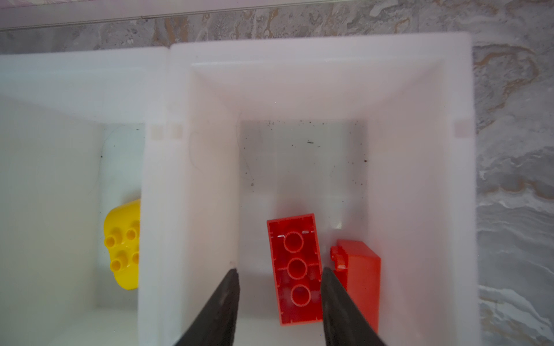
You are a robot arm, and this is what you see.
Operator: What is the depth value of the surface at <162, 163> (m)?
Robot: 0.081m
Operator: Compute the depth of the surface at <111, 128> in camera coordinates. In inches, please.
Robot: 6.6in
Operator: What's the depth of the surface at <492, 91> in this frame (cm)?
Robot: 14.6cm
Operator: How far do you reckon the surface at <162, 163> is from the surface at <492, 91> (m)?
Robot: 0.225m
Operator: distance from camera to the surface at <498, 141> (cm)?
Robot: 14.4cm
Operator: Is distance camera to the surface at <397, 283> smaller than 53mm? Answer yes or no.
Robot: No
